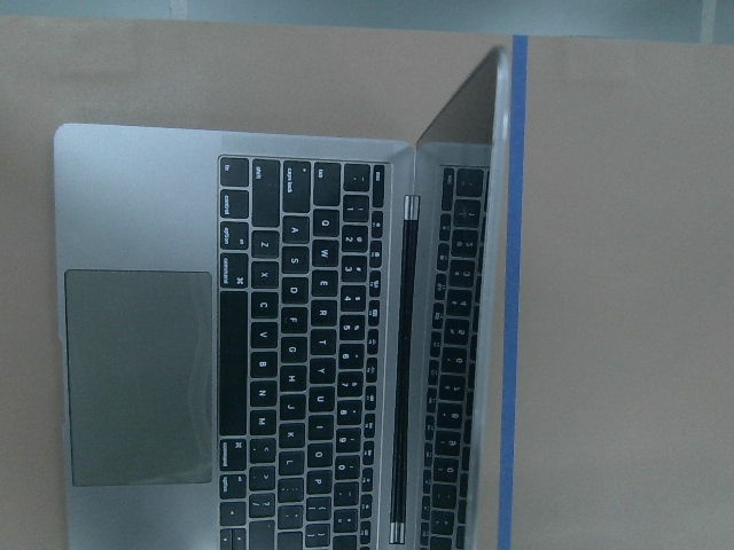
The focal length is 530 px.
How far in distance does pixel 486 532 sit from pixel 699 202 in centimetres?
28.6

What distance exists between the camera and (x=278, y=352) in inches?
13.56

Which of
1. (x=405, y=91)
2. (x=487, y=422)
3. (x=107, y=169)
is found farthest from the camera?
(x=487, y=422)

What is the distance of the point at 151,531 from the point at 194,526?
1.06 inches

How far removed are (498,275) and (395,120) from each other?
0.414ft

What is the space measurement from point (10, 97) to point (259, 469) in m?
0.275

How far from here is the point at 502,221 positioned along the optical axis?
0.365 m

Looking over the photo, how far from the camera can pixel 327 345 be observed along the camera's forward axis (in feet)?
1.140

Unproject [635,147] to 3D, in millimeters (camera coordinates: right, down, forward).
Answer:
(187, -91, 370)

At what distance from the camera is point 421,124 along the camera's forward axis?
1.145 feet

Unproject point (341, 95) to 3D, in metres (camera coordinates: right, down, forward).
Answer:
(-0.017, -0.116, 0.340)

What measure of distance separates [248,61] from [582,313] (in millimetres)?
283

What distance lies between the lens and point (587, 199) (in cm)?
37.1

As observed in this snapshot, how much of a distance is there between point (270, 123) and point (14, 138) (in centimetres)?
15.2

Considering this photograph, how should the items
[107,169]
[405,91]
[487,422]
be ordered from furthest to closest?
[487,422], [405,91], [107,169]

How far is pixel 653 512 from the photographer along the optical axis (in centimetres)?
41.1

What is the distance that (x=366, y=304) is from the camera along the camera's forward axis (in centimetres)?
34.9

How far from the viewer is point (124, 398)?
0.335 m

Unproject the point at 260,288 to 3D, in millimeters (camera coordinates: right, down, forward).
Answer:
(-67, 7, 337)

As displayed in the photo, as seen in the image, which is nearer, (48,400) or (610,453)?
(48,400)

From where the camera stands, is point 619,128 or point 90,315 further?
point 619,128

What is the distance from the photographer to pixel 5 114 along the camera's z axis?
0.316m
